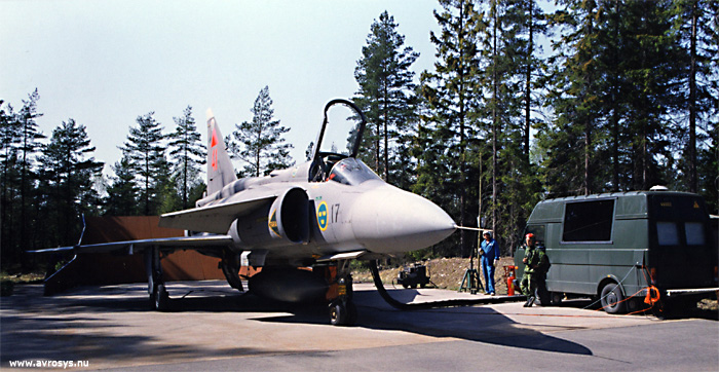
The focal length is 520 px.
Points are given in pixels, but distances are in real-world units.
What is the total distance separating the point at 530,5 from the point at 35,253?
30955 mm

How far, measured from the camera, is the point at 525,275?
453 inches

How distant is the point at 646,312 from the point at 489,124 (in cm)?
2241

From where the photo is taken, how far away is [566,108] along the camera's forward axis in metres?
28.1

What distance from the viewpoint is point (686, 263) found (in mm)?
9906

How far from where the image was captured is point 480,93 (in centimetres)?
3269

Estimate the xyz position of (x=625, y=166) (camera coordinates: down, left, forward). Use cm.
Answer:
(-120, -1676, 3297)

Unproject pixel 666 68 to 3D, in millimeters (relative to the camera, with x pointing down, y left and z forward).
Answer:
(-6134, -15991, 27234)

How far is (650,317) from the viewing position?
10148 mm

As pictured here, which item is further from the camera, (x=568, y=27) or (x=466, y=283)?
(x=568, y=27)

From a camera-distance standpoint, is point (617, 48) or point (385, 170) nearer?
point (617, 48)

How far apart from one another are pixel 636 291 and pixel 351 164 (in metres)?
5.89

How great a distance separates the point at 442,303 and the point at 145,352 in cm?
731

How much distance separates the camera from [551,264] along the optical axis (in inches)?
470

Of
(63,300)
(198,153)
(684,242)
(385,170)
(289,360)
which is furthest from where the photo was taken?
(198,153)

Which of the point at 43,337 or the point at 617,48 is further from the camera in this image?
the point at 617,48

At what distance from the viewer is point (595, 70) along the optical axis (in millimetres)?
26953

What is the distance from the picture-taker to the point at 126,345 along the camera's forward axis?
6.99 metres

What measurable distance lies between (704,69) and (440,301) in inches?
852

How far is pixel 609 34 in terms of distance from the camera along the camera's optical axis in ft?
91.8

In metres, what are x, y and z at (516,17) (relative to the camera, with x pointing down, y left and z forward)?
(-9.78, -9.13, 30.42)

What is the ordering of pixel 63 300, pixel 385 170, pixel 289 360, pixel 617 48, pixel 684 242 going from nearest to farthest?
pixel 289 360 < pixel 684 242 < pixel 63 300 < pixel 617 48 < pixel 385 170

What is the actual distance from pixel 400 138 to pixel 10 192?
38069 mm
